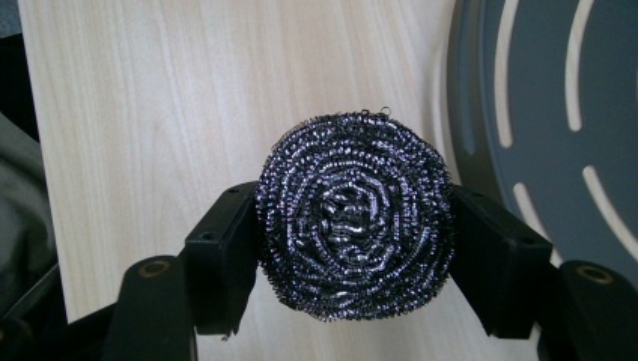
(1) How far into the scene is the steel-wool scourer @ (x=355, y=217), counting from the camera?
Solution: The estimated depth of the steel-wool scourer @ (x=355, y=217) from the camera is 82 mm.
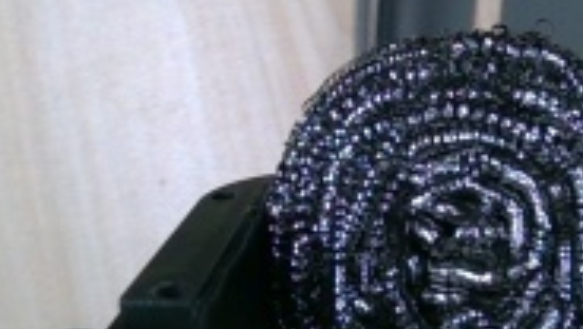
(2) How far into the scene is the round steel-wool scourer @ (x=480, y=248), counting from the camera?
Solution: The estimated depth of the round steel-wool scourer @ (x=480, y=248) from the camera is 78 mm.
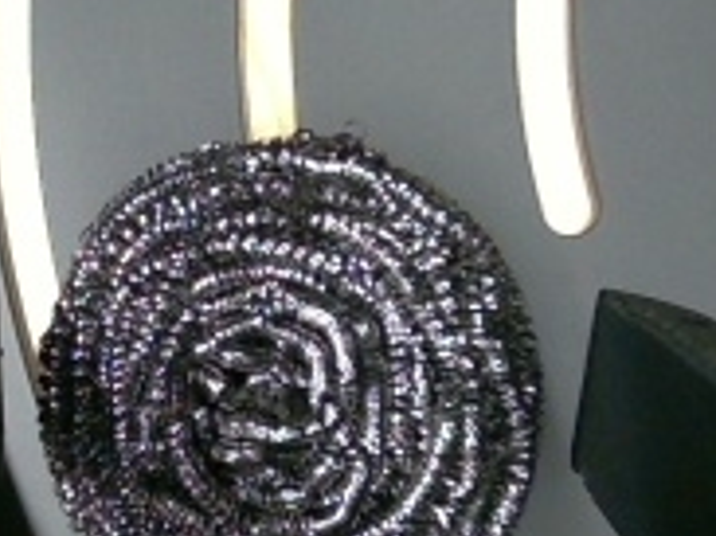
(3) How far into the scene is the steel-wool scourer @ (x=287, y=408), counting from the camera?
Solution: The estimated depth of the steel-wool scourer @ (x=287, y=408) from the camera is 91 mm.
